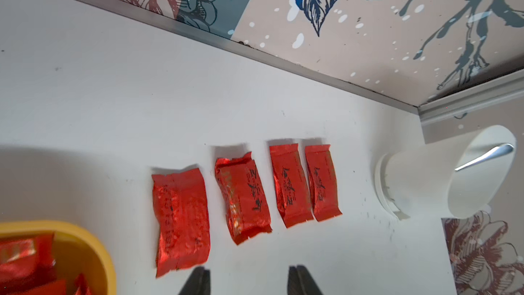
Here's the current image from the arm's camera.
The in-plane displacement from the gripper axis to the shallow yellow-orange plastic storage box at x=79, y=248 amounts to 131 millimetres to the left and 68 millimetres down.
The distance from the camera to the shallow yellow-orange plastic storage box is 187 millimetres.
